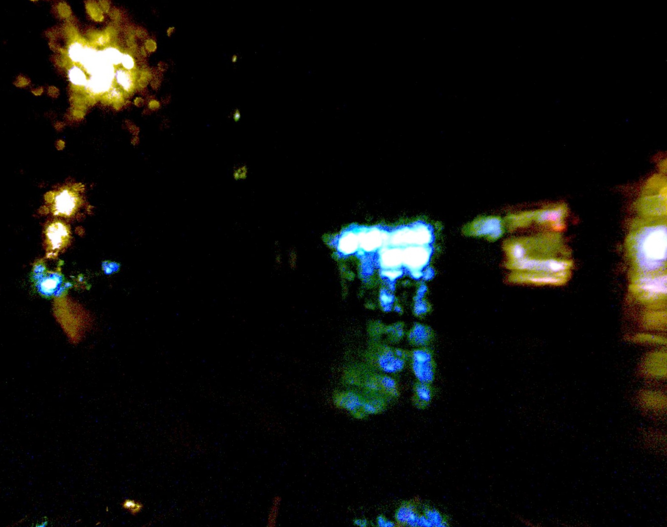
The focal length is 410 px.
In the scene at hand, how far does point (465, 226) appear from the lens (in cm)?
1191

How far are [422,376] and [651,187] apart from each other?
16.4 ft

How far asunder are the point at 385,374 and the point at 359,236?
8.12 m

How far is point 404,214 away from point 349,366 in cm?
725

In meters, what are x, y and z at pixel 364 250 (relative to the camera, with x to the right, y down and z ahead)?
(0.96, -0.40, 14.43)

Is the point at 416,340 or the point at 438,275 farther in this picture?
the point at 438,275

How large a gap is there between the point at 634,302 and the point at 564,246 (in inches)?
66.5

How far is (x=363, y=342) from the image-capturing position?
10.2 metres

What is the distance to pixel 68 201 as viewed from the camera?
114 ft

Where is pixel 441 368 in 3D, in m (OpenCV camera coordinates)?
(1.88, 1.88, 7.61)

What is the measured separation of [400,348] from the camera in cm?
957

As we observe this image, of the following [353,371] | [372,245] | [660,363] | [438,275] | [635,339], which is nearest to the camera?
[353,371]

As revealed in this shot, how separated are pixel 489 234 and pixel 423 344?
5.01 meters

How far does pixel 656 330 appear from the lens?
376 inches

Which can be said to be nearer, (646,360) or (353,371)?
(353,371)

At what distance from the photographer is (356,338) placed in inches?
434

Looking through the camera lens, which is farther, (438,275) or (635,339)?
(438,275)

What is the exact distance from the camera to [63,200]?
34.4 m

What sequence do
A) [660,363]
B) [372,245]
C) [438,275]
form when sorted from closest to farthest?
[660,363]
[438,275]
[372,245]

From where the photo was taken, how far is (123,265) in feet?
177

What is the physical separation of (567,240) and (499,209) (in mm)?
1560

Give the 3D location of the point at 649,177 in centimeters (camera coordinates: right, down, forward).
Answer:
(590, -158, 884)

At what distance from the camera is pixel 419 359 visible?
8.39 metres
